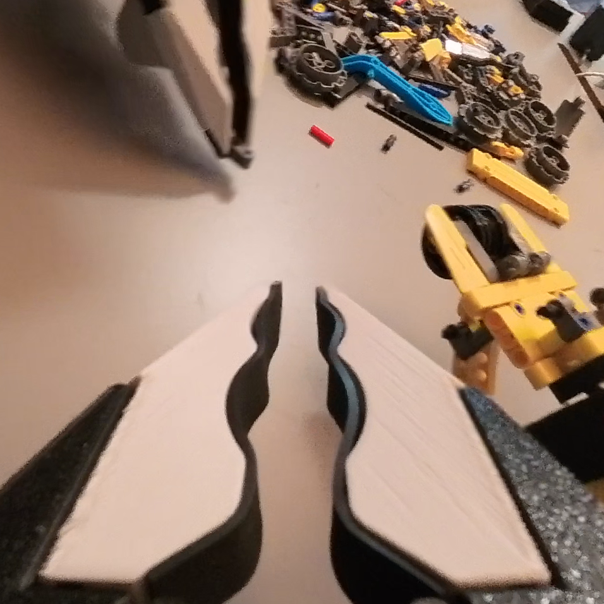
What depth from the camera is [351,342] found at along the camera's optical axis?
0.108m

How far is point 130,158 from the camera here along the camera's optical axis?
0.248 m

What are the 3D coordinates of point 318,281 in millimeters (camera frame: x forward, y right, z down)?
(253, 8, -9)

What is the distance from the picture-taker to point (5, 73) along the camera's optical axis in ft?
0.804

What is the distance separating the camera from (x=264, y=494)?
18.1 centimetres

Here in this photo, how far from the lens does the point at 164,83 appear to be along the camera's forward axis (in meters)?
0.290

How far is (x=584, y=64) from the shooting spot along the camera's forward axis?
2.143 feet

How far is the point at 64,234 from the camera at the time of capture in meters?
0.209

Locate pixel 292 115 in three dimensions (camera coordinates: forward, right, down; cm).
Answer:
(32.6, -0.5, -11.4)

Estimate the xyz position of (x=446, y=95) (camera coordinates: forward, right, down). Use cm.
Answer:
(42.9, 11.9, -16.7)

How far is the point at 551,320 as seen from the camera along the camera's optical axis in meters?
0.168

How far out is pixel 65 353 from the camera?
182 millimetres
